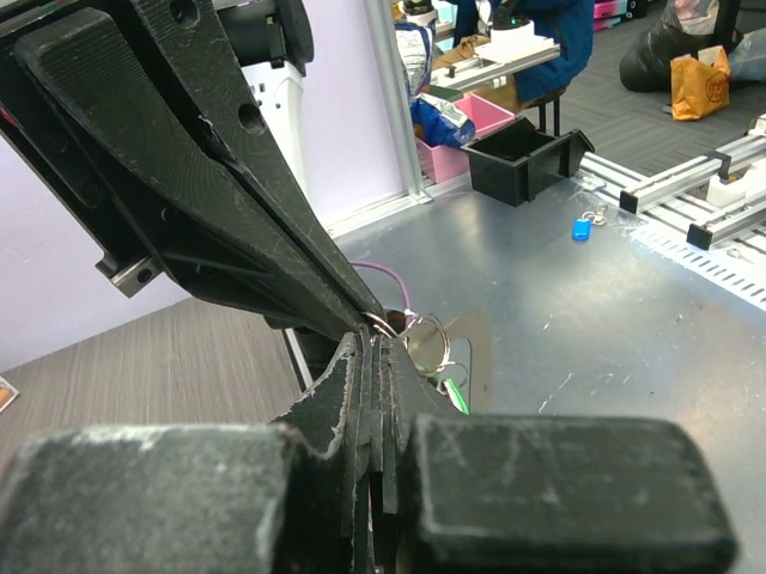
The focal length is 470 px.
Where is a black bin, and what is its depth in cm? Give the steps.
Position in the image: (539, 164)
Endpoints: (473, 186), (578, 130)
Apparent size = √((578 − 473)² + (186 − 130)²) = 119 px
Physical size ≈ 17.8 cm
Distance = focal length × physical size ÷ apparent size = 470 × 17.8 ÷ 119 = 70.3 cm
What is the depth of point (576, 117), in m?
2.867
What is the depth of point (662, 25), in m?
2.705
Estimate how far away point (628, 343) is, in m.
0.490
